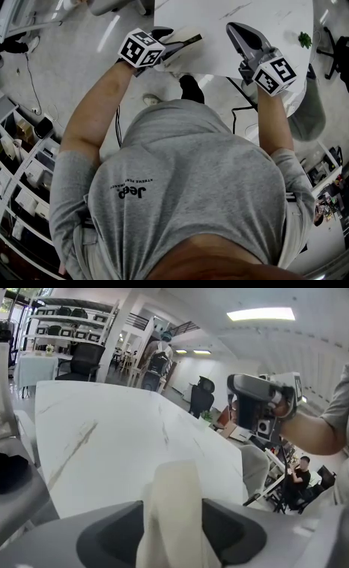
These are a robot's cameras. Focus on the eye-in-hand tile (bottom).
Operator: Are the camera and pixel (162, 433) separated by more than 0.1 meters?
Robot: yes
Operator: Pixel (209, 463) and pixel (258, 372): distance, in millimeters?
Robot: It comes to 3996 millimeters.
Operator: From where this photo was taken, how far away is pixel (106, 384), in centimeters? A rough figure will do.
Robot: 49 centimeters from the camera.
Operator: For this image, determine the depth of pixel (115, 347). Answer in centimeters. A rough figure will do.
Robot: Roughly 236 centimeters.
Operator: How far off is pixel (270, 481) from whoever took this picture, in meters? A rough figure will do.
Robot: About 1.70 meters from the camera.
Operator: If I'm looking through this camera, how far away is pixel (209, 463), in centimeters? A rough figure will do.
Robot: Somewhere near 31 centimeters.
